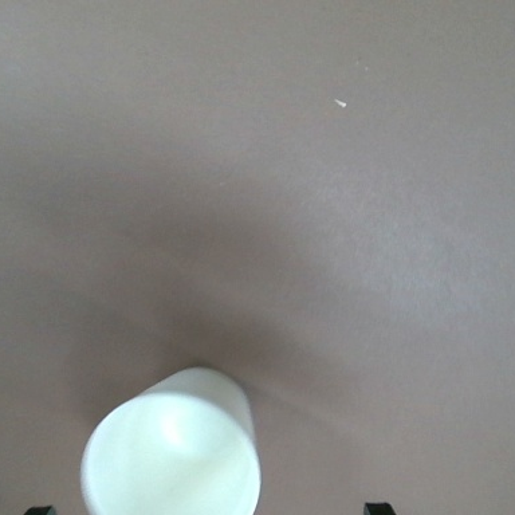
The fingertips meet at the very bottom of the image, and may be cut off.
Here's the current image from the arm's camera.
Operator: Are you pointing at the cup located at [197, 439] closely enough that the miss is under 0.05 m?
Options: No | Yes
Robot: Yes
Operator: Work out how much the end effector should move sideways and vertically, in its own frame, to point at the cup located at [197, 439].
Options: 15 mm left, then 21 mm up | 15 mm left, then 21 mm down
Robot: 15 mm left, then 21 mm down
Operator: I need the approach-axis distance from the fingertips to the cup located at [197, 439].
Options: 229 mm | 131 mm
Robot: 131 mm
